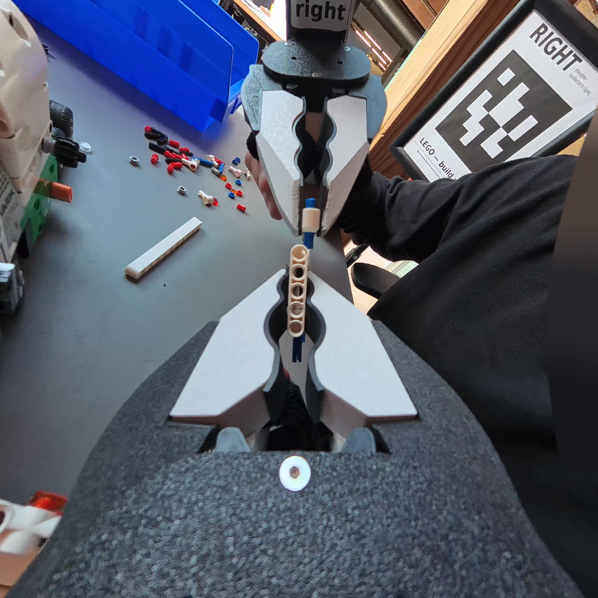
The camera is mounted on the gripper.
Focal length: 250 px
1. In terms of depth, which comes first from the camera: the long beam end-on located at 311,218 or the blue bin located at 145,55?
long beam end-on
